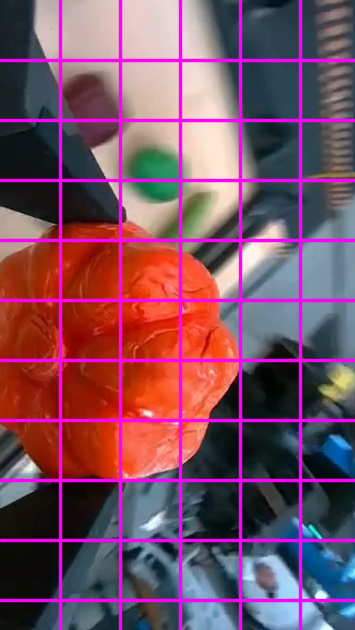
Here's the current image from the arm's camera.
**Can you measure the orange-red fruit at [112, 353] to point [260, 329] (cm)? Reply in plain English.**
It comes to 302.1 cm.

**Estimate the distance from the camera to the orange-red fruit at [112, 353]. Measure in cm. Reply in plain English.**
It's roughly 7.9 cm from the lens.

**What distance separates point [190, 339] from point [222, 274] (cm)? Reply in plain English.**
That's roughly 66.0 cm.

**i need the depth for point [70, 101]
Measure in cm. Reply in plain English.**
About 33.8 cm.

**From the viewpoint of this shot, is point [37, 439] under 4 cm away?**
nope

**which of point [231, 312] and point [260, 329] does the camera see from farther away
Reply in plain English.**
My answer is point [260, 329].

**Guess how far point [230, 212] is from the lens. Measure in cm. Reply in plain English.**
Close to 63.2 cm.

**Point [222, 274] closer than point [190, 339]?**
nope

